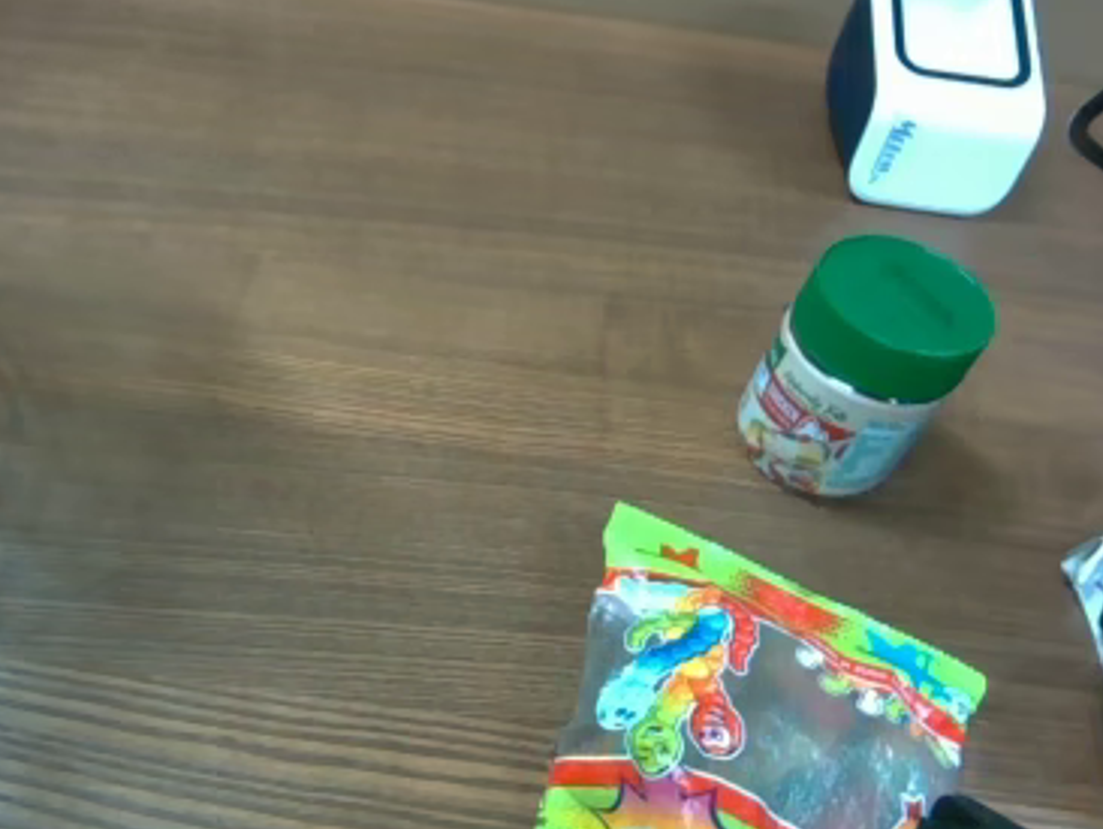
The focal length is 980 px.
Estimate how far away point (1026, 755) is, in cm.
33.7
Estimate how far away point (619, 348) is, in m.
0.44
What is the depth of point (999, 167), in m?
0.50
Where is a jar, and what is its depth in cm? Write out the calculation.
Location: (887, 324)
Edge pixels: (783, 483), (935, 254)
Apparent size = √((935 − 783)² + (483 − 254)²) = 275 px
True size ≈ 10.0 cm
Distance = focal length × true size / apparent size = 980 × 10.0 / 275 = 35.6 cm
